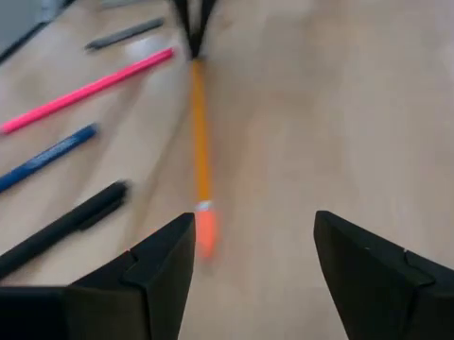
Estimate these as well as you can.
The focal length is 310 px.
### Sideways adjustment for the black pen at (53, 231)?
Left by 0.104m.

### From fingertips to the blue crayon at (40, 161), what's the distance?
About 0.168m.

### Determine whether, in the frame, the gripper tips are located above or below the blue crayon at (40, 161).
Below.

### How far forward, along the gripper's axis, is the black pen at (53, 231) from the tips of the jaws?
About 0.047m.

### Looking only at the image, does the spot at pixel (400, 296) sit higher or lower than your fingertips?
Lower.

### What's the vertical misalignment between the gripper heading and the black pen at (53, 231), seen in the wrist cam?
Down by 0.033m.

